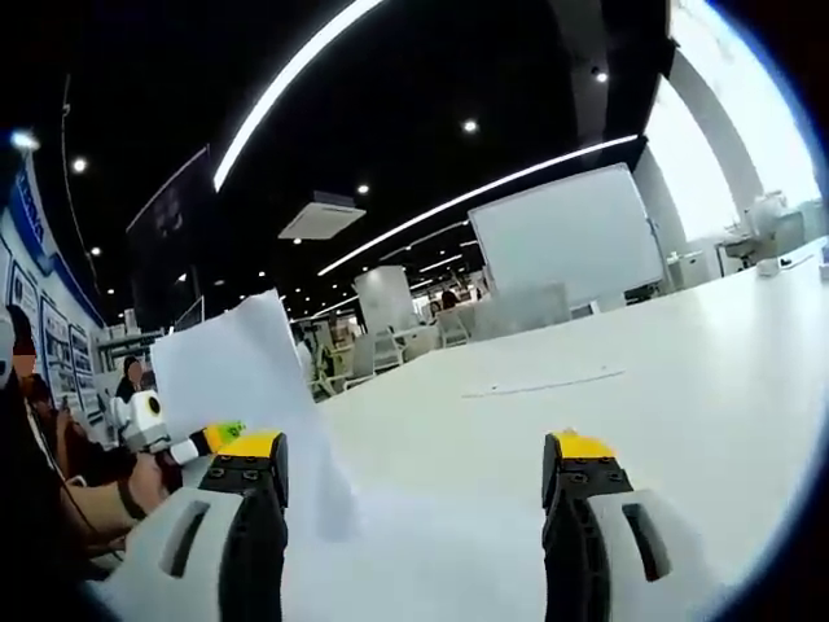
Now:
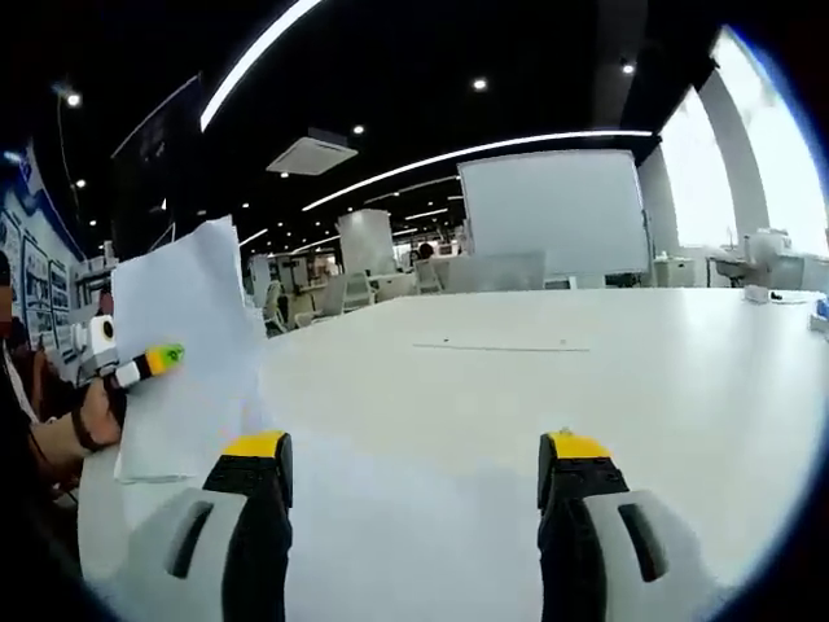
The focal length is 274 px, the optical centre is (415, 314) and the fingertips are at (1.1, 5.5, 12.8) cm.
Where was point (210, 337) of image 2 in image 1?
[270, 411]
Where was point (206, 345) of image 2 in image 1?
[266, 419]
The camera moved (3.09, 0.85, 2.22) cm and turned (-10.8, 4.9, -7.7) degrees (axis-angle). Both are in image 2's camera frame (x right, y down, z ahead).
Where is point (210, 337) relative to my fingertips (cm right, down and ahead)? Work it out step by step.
In image 1: (270, 411)
Lens distortion: too large to triangulate
Depth ≈ 24.2 cm
Right of the camera ≈ -22.9 cm
Down from the camera ≈ 2.6 cm
From the fingertips = (right, down, depth) − fingertips = (-22.9, 2.6, 24.2) − (1.1, 5.5, 12.8) = (-24.0, -2.9, 11.4) cm
Would the fingertips close on that exact spot? no
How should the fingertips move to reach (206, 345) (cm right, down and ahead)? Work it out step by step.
In image 1: (266, 419)
Lens distortion: too large to triangulate
Depth ≈ 23.8 cm
Right of the camera ≈ -23.2 cm
Down from the camera ≈ 3.4 cm
From the fingertips = (right, down, depth) − fingertips = (-23.2, 3.4, 23.8) − (1.1, 5.5, 12.8) = (-24.3, -2.1, 11.0) cm
Would the fingertips close on that exact spot? no
